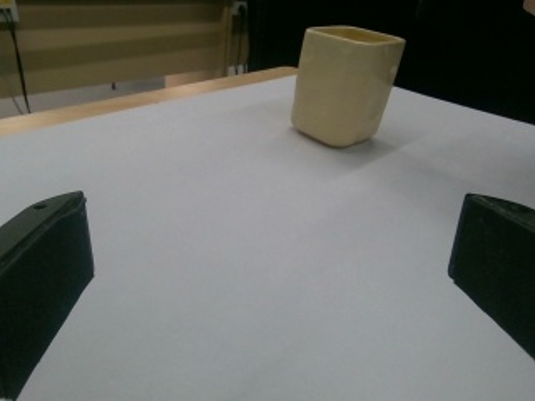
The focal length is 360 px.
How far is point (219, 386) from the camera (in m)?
0.173
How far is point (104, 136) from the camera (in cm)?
38.2
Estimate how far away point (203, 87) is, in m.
0.606
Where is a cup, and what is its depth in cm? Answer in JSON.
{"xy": [348, 60], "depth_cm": 34.5}
